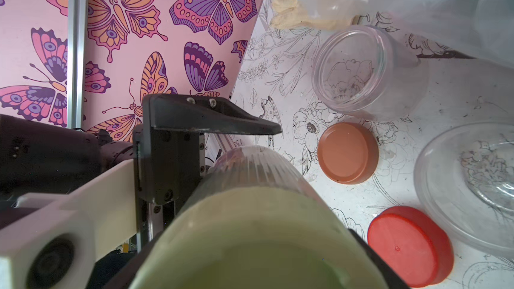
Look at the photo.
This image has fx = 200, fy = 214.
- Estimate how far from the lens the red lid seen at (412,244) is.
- 202 millimeters.
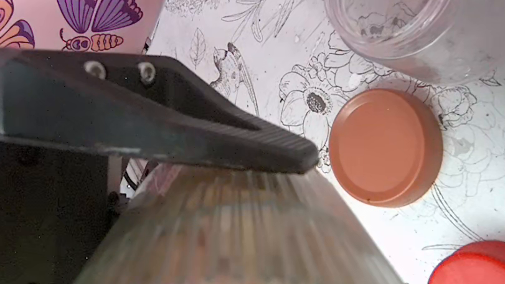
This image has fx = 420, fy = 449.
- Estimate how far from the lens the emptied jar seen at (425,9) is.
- 208 millimeters.
